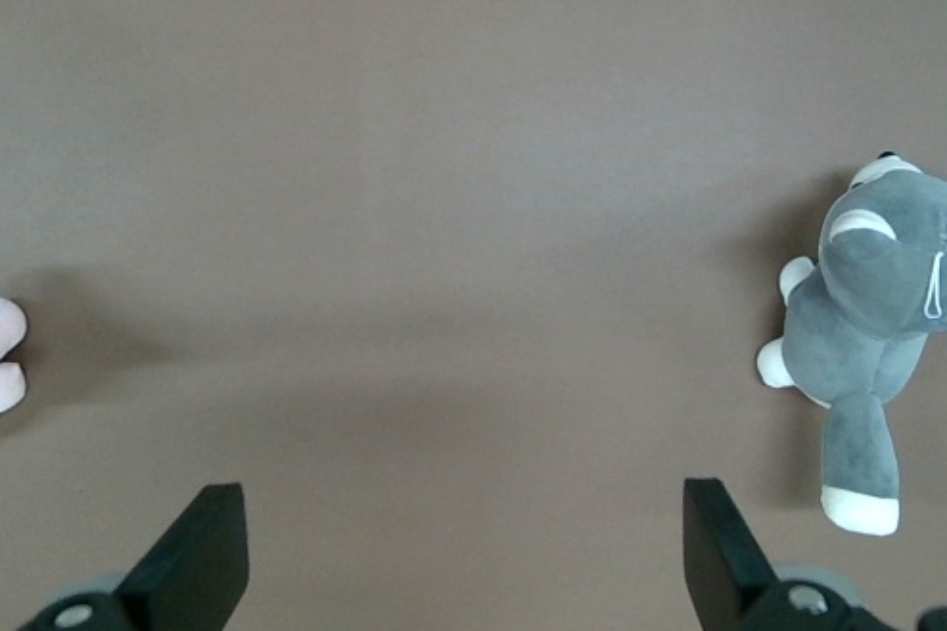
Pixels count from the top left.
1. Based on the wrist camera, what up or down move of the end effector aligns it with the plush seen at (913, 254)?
In the gripper's frame, the plush seen at (913, 254) sits relative to its pointing line, up or down, at 0.003 m up.
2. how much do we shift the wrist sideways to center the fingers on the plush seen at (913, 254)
To be in line with the plush seen at (913, 254), the fingertips should slide 0.275 m right.
